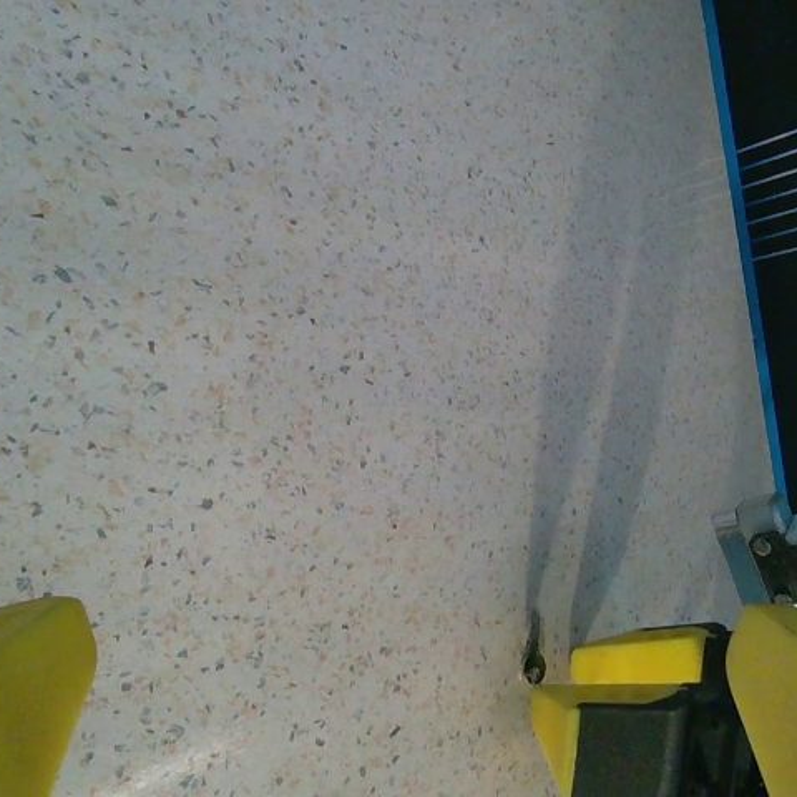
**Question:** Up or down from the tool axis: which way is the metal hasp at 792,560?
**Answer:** down

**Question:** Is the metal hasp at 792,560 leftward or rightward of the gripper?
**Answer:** right

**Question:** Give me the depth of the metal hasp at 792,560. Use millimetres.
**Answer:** 218

